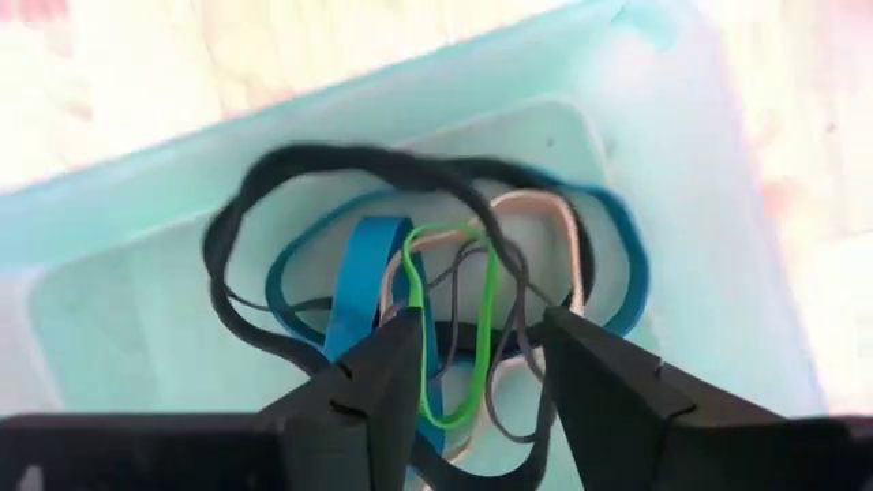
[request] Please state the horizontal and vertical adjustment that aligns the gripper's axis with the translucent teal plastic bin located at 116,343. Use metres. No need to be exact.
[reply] left: 0.14 metres, then down: 0.04 metres
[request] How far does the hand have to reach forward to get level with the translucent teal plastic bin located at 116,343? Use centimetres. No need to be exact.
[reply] 5 centimetres
